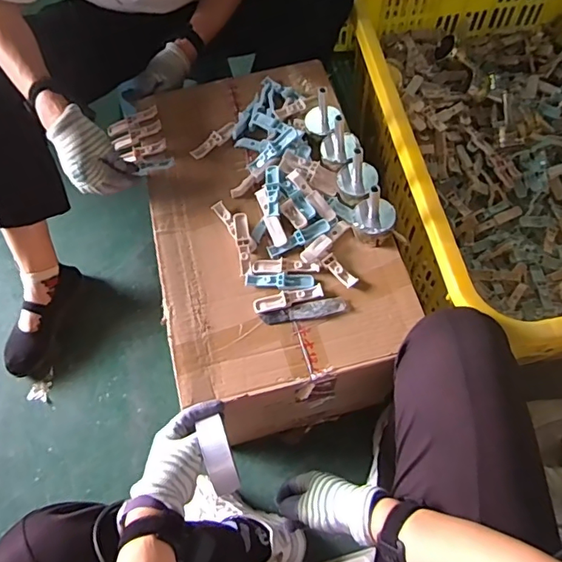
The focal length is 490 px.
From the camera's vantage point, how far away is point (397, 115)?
76.1 cm

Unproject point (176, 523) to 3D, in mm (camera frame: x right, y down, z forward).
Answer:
(-109, 253, 510)

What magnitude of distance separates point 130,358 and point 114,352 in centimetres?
3.7

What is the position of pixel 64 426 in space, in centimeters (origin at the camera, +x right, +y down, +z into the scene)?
(-41.9, 28.2, 94.4)

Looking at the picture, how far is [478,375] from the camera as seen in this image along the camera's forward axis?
527mm

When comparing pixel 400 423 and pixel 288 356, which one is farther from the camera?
pixel 288 356

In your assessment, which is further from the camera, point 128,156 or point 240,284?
point 128,156

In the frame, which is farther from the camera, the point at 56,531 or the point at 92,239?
the point at 92,239

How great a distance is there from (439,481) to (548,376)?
0.99 m

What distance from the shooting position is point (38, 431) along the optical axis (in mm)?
937

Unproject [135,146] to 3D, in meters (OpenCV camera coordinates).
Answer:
(-0.241, -0.223, 0.811)

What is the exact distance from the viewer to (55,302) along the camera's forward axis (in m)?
1.00

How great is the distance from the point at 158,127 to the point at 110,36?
34.2 centimetres

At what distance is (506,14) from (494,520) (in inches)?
42.11

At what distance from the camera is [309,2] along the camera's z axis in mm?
906

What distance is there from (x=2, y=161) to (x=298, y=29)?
0.59 metres

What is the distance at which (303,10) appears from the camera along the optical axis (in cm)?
91.7

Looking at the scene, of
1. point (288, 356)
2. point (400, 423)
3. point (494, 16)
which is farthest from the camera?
point (494, 16)

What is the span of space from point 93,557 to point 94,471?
0.44 meters

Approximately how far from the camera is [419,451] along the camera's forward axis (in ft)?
1.85

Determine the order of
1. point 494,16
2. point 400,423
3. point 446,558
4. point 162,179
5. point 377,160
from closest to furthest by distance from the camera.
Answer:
point 446,558
point 400,423
point 162,179
point 377,160
point 494,16

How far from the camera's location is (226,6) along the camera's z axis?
0.92m

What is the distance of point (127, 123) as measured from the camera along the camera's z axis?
831mm
